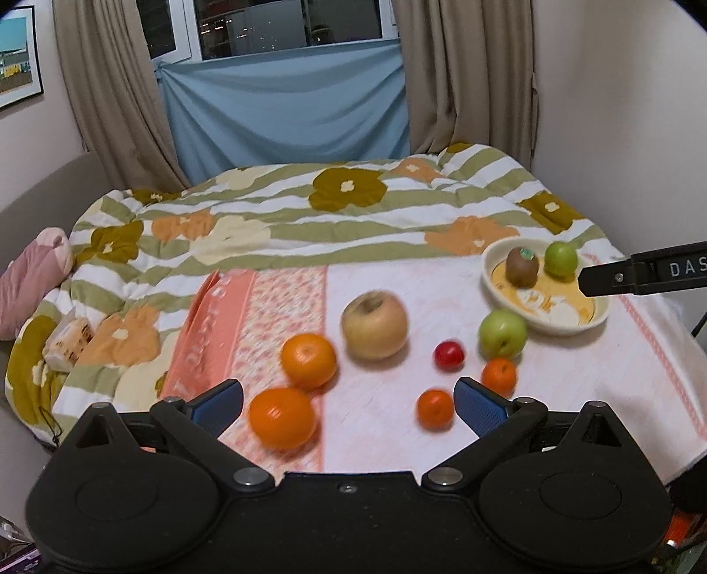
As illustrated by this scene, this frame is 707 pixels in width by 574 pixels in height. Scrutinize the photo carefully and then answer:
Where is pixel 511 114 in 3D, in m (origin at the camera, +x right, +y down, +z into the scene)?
(0.782, -0.922, 1.237)

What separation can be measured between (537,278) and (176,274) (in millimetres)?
888

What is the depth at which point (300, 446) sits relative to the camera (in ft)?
0.947

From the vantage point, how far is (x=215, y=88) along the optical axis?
1206 mm

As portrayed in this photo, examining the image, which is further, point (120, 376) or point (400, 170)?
point (400, 170)

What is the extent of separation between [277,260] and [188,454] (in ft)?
2.690

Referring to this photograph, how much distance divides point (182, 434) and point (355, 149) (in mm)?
1638

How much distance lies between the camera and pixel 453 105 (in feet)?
3.672

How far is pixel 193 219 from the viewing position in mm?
1010

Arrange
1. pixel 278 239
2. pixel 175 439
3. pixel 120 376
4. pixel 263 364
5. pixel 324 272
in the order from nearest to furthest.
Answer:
pixel 175 439 → pixel 263 364 → pixel 324 272 → pixel 120 376 → pixel 278 239

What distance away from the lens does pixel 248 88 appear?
1238 millimetres

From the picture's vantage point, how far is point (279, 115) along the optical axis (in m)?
1.348

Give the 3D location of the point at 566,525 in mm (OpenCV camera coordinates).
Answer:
(39, 39, 39)

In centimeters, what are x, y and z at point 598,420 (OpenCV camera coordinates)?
(7.7, 3.5, 7.5)

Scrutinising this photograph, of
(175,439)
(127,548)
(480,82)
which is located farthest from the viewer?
(480,82)

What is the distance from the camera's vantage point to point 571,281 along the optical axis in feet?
1.342

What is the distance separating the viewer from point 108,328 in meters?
0.693

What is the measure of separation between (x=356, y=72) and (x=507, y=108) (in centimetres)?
73.2

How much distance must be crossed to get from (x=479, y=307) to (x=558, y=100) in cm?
130.3

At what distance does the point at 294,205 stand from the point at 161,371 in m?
0.670

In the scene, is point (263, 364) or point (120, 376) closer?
point (263, 364)

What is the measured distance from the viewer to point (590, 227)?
0.761m

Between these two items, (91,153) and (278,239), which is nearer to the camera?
(278,239)
